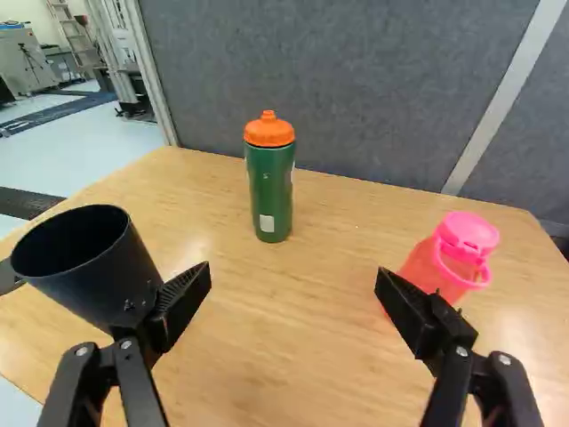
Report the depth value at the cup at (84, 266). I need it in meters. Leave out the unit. 0.162
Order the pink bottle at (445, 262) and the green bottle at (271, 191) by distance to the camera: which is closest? pink bottle
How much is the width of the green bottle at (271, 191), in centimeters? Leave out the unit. 6.6
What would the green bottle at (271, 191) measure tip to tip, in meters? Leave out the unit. 0.219
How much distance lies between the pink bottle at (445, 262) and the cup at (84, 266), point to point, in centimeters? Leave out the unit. 31.3
